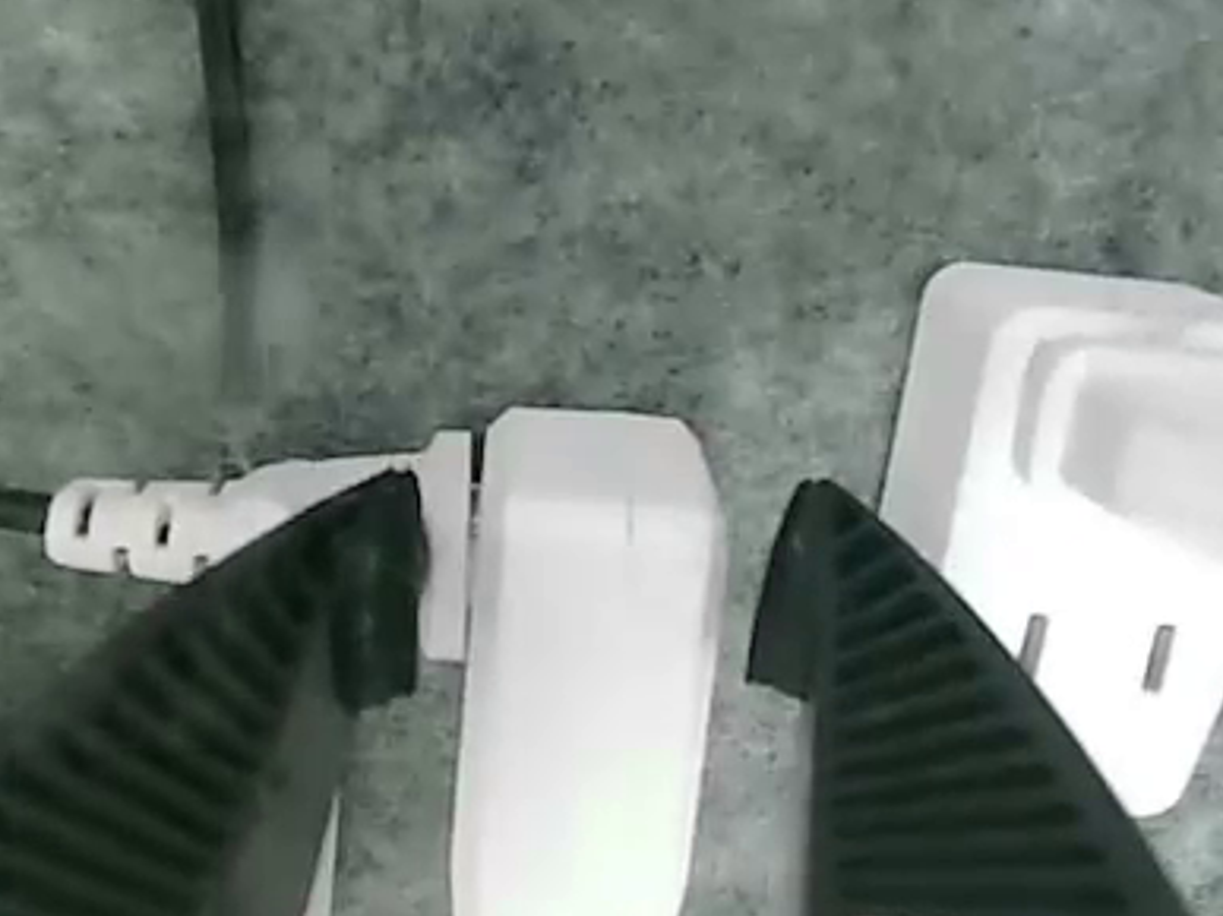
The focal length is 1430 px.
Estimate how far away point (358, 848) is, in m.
0.15
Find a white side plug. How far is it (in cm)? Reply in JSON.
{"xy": [602, 522], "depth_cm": 12.3}
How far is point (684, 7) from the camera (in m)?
0.13
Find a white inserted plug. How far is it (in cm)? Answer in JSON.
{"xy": [1120, 453], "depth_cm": 11.1}
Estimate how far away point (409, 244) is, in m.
0.13
